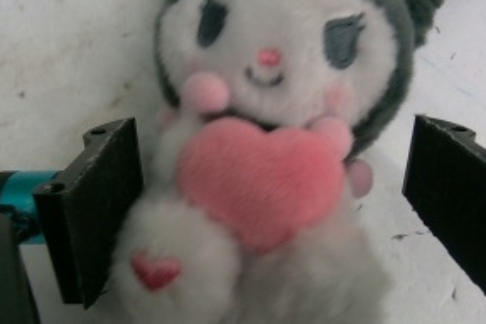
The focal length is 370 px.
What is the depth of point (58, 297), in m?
0.093
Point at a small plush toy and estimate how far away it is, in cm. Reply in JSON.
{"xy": [291, 32], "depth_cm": 7.4}
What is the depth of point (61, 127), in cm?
10.9
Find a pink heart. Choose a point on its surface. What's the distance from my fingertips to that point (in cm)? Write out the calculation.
Where the fingertips would meet: pixel (273, 181), depth ≈ 11.2 cm
Pink heart: pixel (264, 179), depth ≈ 6.2 cm
Forward = object depth − fingertip depth = 6.2 − 11.2 = -5.0 cm
Right of the fingertips ≈ -0.5 cm
Down from the fingertips ≈ -0.3 cm
Straight-line distance = √(forward² + right² + down²) = √((-5.0)² + (-0.5)² + (-0.3)²) = 5.0 cm
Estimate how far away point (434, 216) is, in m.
0.101
